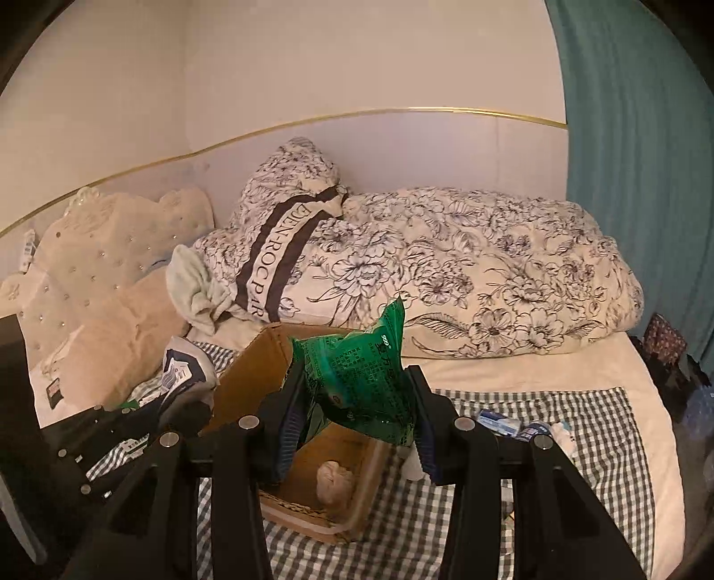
Looking at this photo, is the point at 208,348 farther from the camera than the point at 446,320? Yes or no? Answer: Yes.
How far is it from the point at 446,320 over to the point at 390,81? [metres] Answer: 1.040 m.
Is the point at 518,431 nearer than 0.7 m to the camera or not? Yes or no? Answer: Yes.
Estimate the distance that separates the point at 233,92 and the point at 584,261. [metres] Answer: 1.750 m.
Compare the depth of the point at 584,261 and the point at 233,92; which is closer to the camera? Answer: The point at 584,261.
How far is the point at 176,360 from me, looking through this camera? [metres] Answer: 0.176 m.
From this vantage point, how far off is the point at 390,81? [metres] Answer: 0.895 m.
